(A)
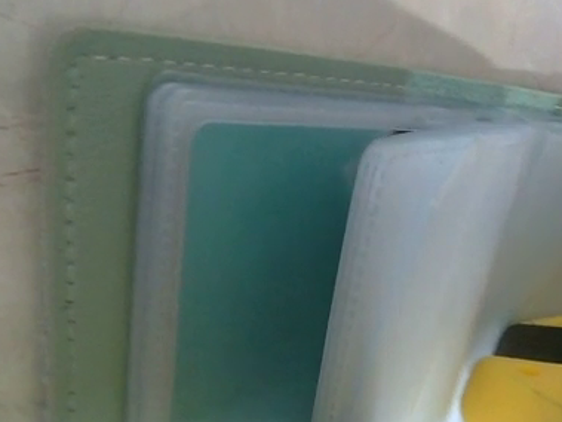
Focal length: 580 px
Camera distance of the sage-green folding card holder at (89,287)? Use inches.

3.4in

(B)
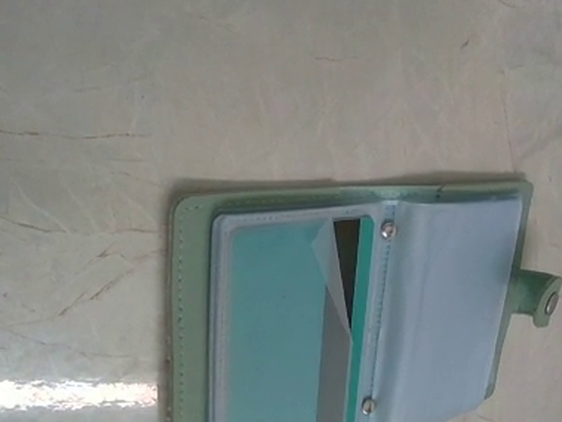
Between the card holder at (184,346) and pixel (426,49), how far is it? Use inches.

5.0in

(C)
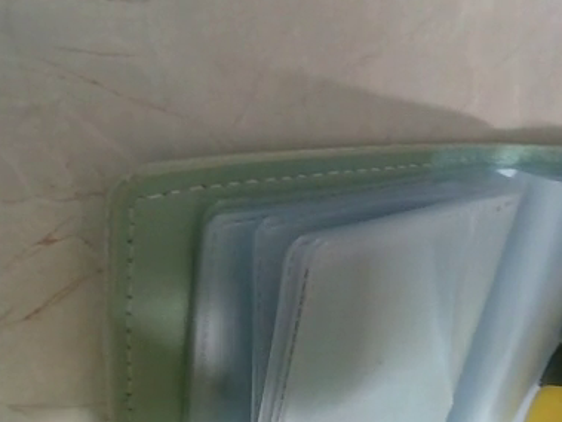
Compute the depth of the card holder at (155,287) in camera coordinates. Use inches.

3.7in

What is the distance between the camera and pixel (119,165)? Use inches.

3.3in

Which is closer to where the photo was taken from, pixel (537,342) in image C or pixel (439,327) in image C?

pixel (439,327) in image C

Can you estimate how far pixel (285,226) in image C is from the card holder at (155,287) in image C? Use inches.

0.9in

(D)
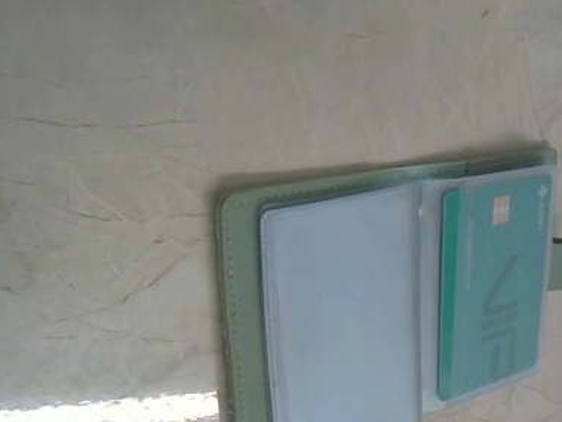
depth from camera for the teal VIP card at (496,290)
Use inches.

8.8in

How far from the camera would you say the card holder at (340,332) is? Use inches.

7.6in

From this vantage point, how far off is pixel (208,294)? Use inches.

6.9in

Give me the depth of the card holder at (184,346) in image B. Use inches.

6.9in

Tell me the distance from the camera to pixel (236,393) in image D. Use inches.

7.1in

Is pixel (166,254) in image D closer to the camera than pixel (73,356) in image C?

no

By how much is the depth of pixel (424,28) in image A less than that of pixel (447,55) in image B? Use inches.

4.0in

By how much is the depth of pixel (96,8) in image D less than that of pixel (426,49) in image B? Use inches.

2.1in

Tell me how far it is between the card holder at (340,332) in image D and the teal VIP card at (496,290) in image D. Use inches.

2.9in

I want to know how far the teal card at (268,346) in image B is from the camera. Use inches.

7.2in

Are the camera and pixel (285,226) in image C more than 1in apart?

yes

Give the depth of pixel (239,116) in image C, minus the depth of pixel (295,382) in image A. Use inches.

-0.8in

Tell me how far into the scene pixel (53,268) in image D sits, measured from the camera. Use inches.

6.0in

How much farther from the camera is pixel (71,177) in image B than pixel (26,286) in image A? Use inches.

2.7in

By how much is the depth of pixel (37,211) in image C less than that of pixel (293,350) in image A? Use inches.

1.1in

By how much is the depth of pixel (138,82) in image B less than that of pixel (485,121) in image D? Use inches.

2.6in

